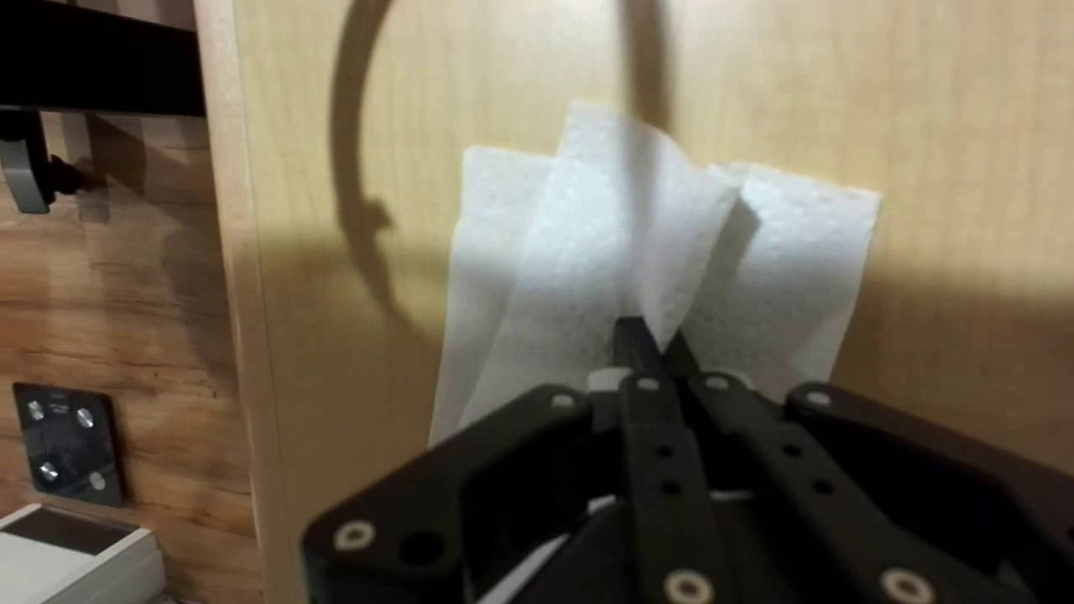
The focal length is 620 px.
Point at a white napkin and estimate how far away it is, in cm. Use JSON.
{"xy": [591, 231], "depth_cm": 17.5}
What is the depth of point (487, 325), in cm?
18.8
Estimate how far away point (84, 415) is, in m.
1.352
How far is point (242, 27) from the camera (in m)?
0.194
